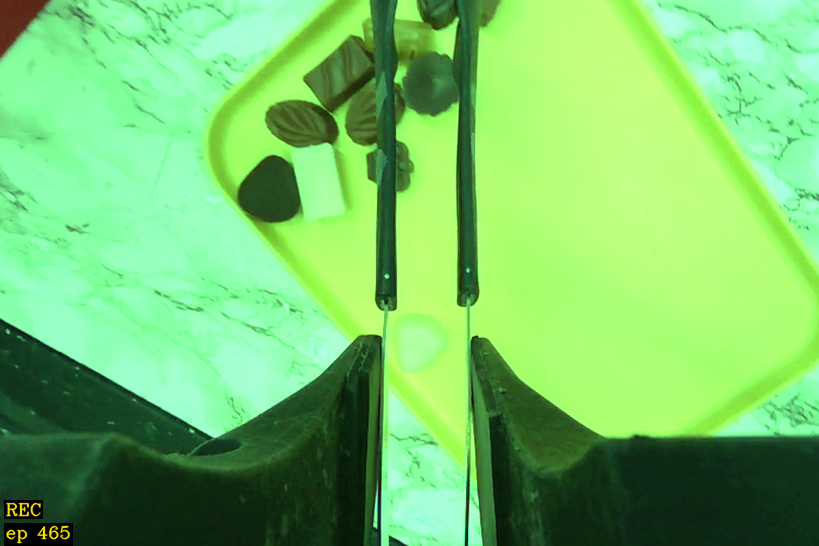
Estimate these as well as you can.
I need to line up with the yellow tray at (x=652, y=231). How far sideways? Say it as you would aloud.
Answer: one hundred seventeen millimetres right
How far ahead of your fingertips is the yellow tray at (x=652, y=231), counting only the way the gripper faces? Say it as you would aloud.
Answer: one hundred seventeen millimetres
